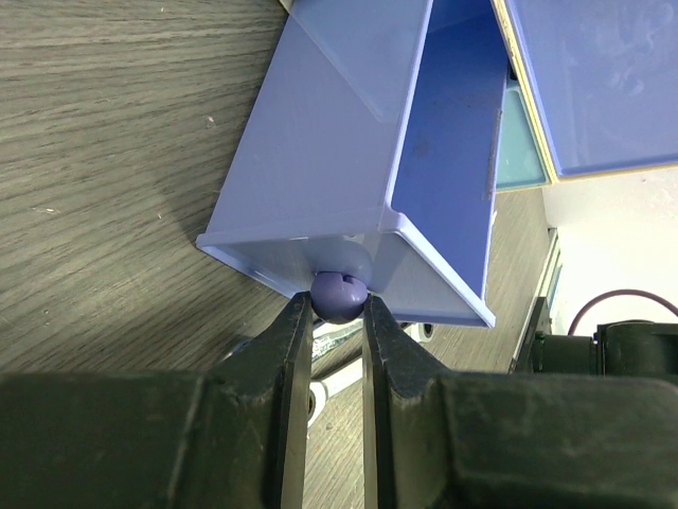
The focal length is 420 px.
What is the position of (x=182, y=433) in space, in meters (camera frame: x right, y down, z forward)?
(-0.012, 0.014, 0.032)

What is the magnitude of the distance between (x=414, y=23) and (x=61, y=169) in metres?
0.103

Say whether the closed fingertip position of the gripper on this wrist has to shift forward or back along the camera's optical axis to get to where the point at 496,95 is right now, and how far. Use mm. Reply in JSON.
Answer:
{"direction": "forward", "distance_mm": 30}

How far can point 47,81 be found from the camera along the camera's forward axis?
0.104 metres

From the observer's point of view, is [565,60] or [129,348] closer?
[129,348]

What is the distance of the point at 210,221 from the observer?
13.9 centimetres

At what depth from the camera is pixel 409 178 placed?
7.42 inches

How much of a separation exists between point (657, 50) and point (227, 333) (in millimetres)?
186

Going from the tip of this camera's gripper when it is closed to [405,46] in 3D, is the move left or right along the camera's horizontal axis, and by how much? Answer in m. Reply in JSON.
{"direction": "right", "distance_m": 0.021}

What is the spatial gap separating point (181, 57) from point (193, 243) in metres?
0.061

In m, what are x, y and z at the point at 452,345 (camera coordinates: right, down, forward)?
(0.084, 0.066, 0.308)

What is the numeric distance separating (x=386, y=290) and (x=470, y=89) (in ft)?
0.371

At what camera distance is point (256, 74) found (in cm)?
16.2

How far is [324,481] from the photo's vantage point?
0.182 meters

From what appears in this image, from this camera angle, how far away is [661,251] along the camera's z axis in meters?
0.657

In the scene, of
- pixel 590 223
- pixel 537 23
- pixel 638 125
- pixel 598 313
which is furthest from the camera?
pixel 598 313

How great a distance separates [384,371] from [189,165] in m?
0.095

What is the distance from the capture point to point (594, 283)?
738mm

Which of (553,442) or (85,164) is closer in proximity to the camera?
(553,442)

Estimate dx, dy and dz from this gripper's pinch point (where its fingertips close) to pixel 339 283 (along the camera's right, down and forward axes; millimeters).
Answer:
(2, -9, -21)

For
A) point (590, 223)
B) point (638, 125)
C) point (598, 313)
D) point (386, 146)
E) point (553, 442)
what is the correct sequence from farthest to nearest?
point (598, 313)
point (590, 223)
point (638, 125)
point (386, 146)
point (553, 442)

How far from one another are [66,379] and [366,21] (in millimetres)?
134

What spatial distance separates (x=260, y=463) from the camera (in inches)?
2.28

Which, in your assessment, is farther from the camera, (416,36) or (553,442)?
(416,36)

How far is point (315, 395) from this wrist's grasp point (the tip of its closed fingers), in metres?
0.045

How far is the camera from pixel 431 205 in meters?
0.175

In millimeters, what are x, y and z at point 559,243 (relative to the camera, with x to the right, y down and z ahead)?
(393, -23, 736)
